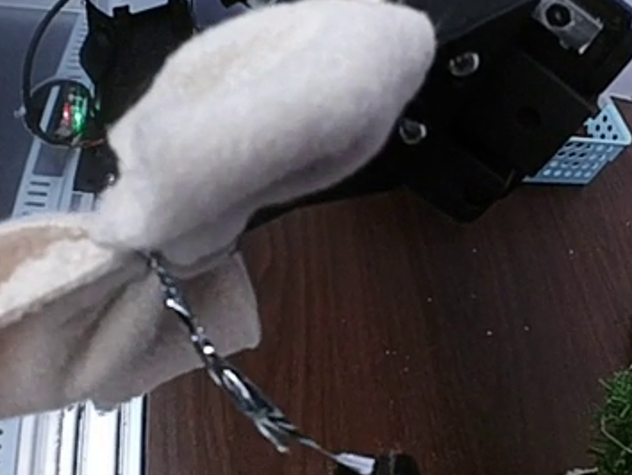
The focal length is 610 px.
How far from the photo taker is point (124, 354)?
0.294 ft

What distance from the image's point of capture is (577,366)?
517 mm

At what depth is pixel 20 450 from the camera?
0.375 metres

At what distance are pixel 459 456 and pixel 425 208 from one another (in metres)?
0.245

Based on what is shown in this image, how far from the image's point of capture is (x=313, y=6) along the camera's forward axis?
0.218ft

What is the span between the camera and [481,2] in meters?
0.101

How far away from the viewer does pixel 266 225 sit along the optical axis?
0.533 meters

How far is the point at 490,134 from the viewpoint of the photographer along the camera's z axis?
0.460 ft

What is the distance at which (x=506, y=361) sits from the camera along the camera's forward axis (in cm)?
50.5

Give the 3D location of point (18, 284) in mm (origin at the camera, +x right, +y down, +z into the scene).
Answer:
(-37, 7, 70)

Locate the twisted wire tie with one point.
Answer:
(234,384)

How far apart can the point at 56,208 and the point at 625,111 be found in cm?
74.4

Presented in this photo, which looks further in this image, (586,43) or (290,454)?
(290,454)

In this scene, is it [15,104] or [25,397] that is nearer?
[25,397]

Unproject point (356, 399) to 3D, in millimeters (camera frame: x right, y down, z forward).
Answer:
(30, 126, 460)

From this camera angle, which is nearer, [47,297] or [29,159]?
[47,297]

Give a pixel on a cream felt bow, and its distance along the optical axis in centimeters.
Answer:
[268,118], 5.8 centimeters

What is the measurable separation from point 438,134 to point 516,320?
0.432 meters
